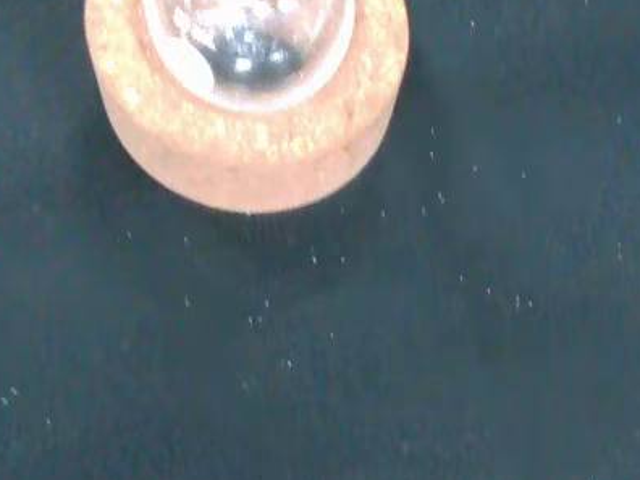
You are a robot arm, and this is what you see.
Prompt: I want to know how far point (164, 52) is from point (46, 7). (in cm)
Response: ~5.5 centimeters

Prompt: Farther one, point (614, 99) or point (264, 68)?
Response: Point (614, 99)

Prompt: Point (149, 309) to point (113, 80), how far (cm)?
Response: ~5.5 centimeters

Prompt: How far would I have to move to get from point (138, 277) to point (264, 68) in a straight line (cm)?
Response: ~6.0 centimeters

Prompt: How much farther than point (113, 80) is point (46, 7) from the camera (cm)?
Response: ~3.7 centimeters

